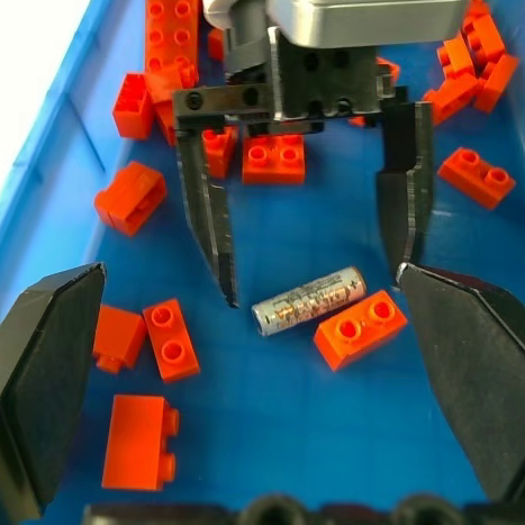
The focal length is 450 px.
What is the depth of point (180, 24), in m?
0.249
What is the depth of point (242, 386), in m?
0.174
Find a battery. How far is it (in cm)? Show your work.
Pixel: (343, 288)
Edges: (256, 322), (362, 280)
Size in the image = sqrt((362 - 256)^2 + (322 - 280)^2) = 114 px
Real size: about 4.6 cm
Distance from the camera = focal length * real size / size in the image = 450 * 4.6 / 114 = 18.2 cm
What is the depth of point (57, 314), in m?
0.075
